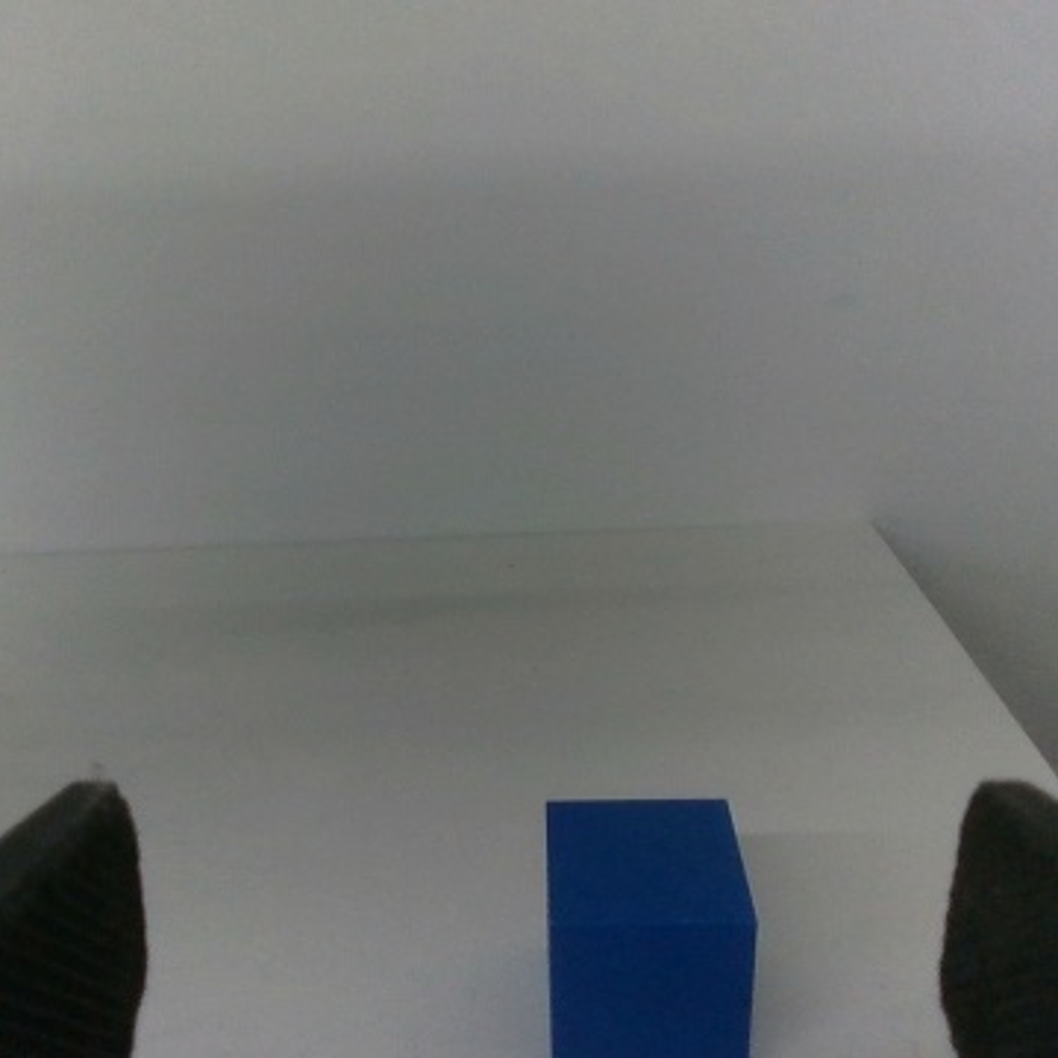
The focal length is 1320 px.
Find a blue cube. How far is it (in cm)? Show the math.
Position in the image: (648, 891)
Opposite edges: (551, 928), (753, 928)
Size in pixels = 753 − 551 = 202 px
Actual size ≈ 4.8 cm
Distance from the camera = focal length × actual size ÷ size in pixels = 1320 × 4.8 ÷ 202 = 31.4 cm
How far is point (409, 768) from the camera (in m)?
0.478
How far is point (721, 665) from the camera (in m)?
0.540
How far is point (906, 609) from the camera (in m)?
0.578
